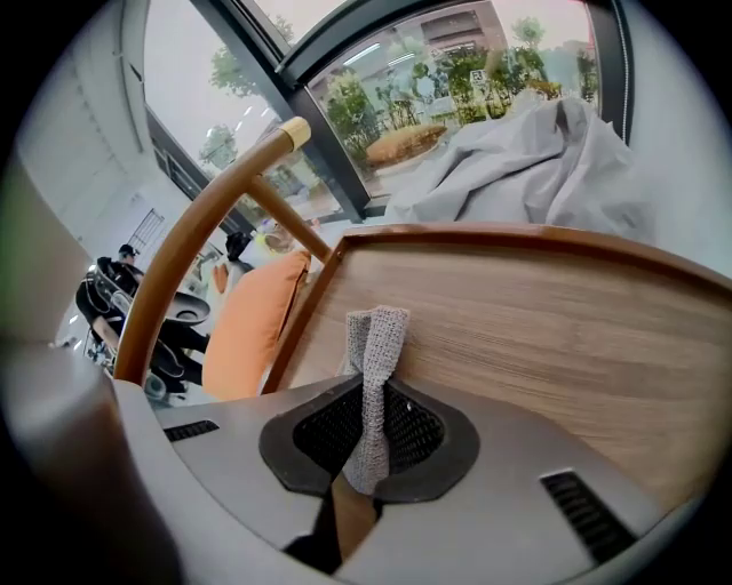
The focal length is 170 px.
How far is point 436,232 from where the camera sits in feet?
0.413

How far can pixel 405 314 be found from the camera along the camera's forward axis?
0.332 feet

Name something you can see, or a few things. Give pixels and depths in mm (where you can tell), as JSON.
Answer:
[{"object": "wood grain", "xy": [550, 333]}, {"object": "small grey knitted cloth", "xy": [374, 342], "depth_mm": 99}]

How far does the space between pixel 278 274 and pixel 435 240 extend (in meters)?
0.508

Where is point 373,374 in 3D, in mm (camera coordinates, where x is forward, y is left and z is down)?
(95, 0, 48)

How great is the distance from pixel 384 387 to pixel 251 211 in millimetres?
2275

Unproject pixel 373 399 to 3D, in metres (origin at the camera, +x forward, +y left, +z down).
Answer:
(0.093, 0.000, 0.063)

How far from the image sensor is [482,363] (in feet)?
0.273

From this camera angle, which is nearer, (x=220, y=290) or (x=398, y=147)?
(x=398, y=147)

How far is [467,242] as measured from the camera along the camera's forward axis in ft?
0.390

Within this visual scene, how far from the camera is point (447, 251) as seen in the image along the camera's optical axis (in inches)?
5.00

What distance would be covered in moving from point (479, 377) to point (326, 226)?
1.003m

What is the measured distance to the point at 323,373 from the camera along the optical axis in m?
0.129

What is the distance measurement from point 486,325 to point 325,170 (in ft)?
2.444

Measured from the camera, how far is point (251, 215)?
162.9 centimetres

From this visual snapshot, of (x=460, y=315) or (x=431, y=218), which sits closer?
(x=460, y=315)

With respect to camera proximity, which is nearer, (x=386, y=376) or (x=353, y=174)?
(x=386, y=376)

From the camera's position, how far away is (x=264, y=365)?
1.134 ft
